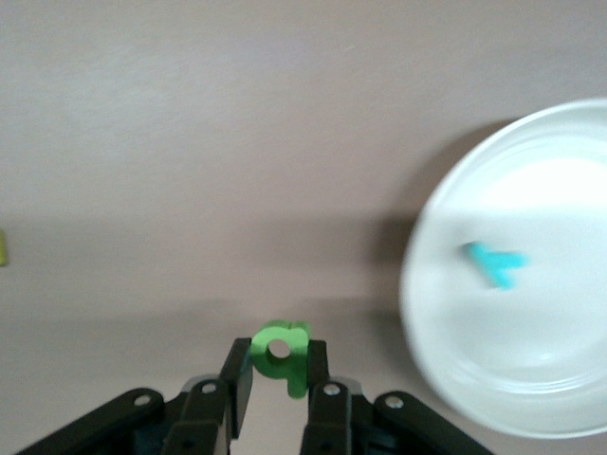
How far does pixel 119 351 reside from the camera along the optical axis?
0.23 meters

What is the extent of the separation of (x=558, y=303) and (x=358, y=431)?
0.19m

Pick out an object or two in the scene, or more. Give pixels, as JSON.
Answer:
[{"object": "green letter", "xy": [281, 353]}]

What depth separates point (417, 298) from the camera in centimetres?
21.3

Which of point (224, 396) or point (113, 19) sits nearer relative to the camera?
point (224, 396)

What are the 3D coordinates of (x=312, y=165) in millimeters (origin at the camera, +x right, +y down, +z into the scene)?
(4, -37, 214)

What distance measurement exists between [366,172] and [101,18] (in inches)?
6.63

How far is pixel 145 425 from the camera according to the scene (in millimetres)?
103

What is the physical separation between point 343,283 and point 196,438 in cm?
14.8

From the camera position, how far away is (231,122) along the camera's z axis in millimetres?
209

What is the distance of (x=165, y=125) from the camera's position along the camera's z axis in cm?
20.8

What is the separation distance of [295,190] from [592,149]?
173 mm

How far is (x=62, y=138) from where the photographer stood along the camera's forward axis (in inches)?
8.17

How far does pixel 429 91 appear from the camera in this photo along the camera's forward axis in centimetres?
20.9

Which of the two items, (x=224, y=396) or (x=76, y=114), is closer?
(x=224, y=396)

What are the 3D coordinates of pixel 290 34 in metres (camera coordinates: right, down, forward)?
(-0.008, -0.108, 0.202)

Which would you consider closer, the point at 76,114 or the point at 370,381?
the point at 76,114

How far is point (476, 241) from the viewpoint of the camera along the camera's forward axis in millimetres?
220
